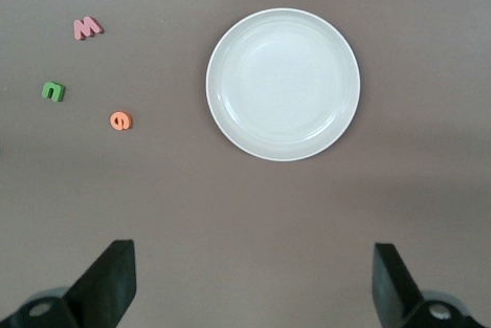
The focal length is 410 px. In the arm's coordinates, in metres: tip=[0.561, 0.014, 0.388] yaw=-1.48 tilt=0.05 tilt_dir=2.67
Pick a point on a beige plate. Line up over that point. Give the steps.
Beige plate: pixel (282, 85)
Going straight down, the gripper lands at: (281, 103)
Offset right in the picture ≈ 0.002 m
Offset up in the picture ≈ 0.024 m
Picture right, in the arm's axes = (cos(yaw), sin(yaw)) = (cos(-1.48), sin(-1.48)) = (0.091, -0.996)
Picture up, in the arm's axes = (-sin(yaw), cos(yaw)) = (0.996, 0.091)
Move = offset right × picture right + offset up × picture up = 0.002 × (0.091, -0.996) + 0.024 × (0.996, 0.091) = (0.024, 0.000) m
New position = tip + move = (0.561, 0.014) + (0.024, 0.000) = (0.585, 0.014) m
Length of the move = √(0.024² + 0.000²) = 0.024 m
Already lined up (within 0.02 m)? 0.024 ≥ 0.02, so no
